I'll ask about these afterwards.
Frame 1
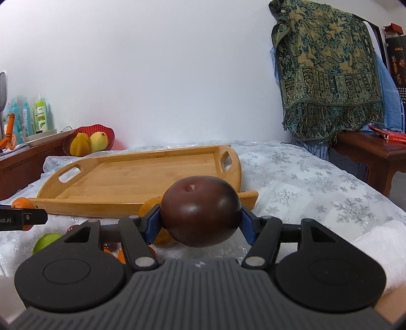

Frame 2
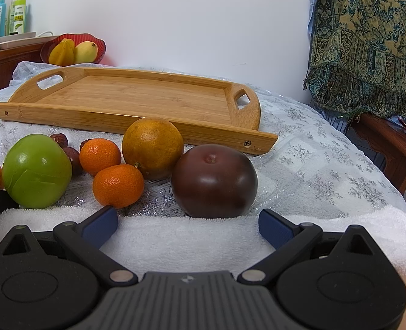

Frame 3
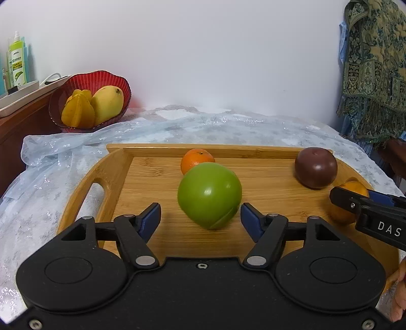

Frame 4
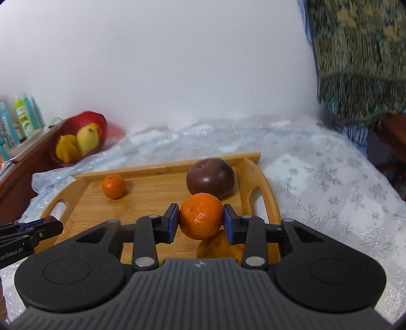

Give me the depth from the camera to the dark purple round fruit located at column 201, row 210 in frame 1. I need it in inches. 4.4
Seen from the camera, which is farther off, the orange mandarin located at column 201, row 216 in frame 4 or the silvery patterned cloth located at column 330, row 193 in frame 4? silvery patterned cloth
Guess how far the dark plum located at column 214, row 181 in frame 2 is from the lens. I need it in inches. 6.0
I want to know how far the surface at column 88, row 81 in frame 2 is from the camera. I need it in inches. 15.4
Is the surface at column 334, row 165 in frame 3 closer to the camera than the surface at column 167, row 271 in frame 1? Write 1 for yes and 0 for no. 0
